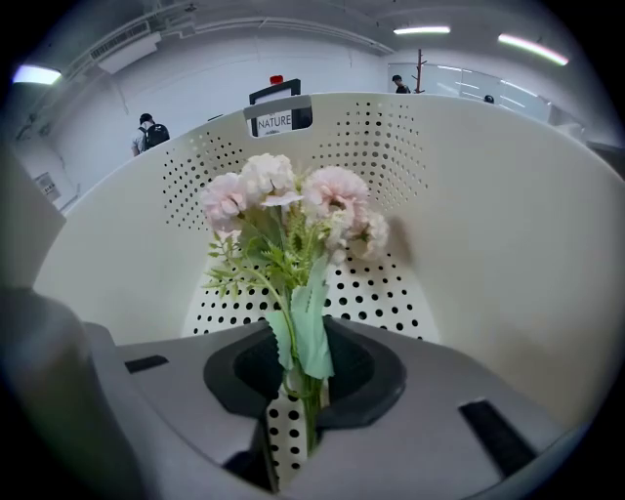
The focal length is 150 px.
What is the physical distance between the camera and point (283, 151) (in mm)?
152

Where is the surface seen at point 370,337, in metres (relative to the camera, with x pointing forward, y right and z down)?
(0.070, 0.033, 0.049)

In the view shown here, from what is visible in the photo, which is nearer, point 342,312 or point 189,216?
point 342,312

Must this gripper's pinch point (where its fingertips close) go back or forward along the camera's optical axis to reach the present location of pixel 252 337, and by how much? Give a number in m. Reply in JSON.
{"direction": "back", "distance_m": 0.037}

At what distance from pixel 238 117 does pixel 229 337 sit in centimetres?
19.9

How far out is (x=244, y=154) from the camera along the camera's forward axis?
15.0 centimetres

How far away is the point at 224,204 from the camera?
0.094 metres

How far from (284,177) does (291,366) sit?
133mm

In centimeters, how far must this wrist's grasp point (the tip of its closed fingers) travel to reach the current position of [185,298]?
12.6

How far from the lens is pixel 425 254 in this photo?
4.23 inches

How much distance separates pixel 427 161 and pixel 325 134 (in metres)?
0.106

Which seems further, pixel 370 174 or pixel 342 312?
pixel 370 174

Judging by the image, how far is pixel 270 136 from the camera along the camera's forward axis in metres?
0.139

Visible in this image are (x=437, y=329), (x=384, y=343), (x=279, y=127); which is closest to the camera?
(x=384, y=343)

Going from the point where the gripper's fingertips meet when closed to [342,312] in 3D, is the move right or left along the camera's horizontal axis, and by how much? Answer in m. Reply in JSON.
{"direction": "right", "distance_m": 0.035}

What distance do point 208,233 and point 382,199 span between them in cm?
22.5

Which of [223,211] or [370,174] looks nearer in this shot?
[223,211]

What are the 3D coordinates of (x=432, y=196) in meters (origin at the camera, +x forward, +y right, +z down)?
(0.091, 0.094, -0.038)

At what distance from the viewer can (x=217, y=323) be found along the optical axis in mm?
119

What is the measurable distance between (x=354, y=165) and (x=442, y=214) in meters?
0.118

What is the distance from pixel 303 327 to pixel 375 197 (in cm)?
16.8

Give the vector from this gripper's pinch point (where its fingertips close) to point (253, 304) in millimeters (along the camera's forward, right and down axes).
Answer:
(23, -46, 2)

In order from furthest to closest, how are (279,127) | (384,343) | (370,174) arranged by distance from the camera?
(279,127)
(370,174)
(384,343)

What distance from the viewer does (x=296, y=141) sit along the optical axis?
0.472 feet

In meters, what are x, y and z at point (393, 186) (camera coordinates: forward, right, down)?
(0.144, 0.092, -0.067)

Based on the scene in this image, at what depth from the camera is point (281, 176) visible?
0.321ft

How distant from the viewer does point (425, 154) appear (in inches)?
3.42
